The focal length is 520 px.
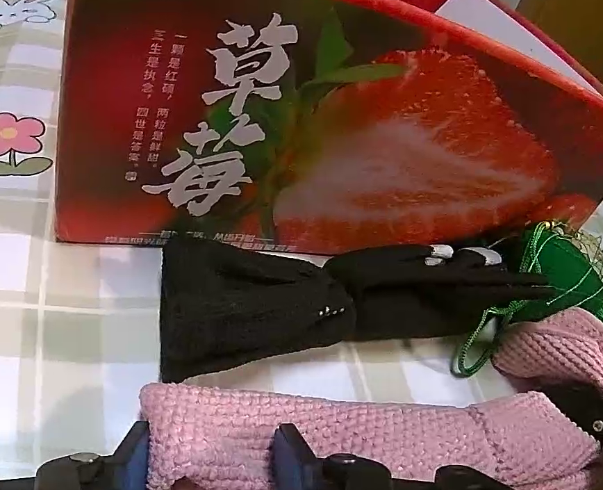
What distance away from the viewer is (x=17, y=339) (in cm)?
16.7

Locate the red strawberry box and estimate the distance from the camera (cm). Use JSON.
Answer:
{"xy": [326, 121], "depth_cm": 19.6}

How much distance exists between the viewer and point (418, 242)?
0.268 m

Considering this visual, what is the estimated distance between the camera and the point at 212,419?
14.3 cm

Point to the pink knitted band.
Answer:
(360, 434)

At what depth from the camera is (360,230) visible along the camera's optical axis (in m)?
0.249

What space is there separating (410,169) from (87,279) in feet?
0.479

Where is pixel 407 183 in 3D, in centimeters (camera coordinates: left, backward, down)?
(-4.8, -23.3, -2.8)

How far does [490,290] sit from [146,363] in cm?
15.5

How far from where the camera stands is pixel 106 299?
0.194 meters

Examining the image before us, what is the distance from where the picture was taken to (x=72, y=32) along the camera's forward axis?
0.142 metres

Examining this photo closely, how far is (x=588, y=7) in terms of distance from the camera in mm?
673

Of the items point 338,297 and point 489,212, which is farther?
point 489,212

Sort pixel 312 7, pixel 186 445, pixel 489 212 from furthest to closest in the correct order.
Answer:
pixel 489 212 > pixel 312 7 > pixel 186 445

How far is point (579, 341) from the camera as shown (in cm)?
21.9

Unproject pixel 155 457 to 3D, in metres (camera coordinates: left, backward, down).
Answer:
(0.039, -0.129, 0.058)

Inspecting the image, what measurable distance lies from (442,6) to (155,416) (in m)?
0.412

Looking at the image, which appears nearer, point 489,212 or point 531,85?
point 531,85

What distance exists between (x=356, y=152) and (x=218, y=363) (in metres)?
0.101
